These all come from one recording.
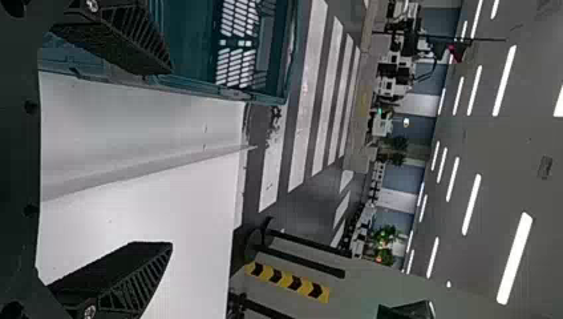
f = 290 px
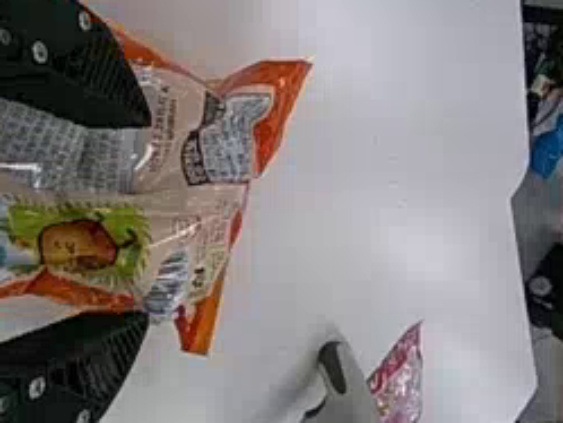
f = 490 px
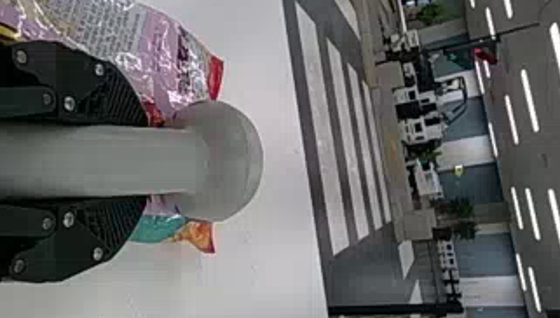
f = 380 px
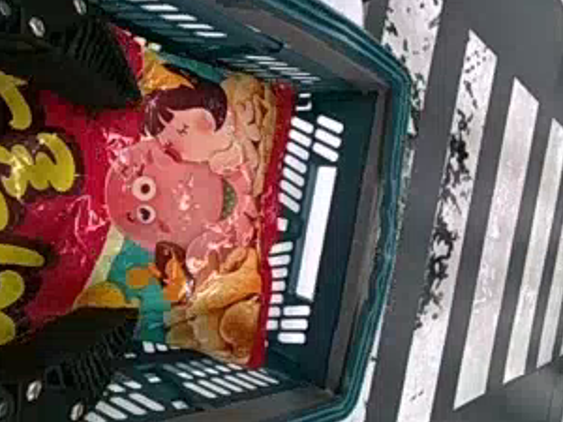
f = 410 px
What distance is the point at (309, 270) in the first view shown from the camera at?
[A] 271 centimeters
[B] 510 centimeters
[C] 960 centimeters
[A]

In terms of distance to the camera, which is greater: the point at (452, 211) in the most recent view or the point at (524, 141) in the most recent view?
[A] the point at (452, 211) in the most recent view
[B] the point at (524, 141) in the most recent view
[B]

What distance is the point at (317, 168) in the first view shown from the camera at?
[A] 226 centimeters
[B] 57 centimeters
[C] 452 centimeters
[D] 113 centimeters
[C]

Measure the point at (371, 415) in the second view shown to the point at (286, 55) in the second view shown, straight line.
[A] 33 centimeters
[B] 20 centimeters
[A]

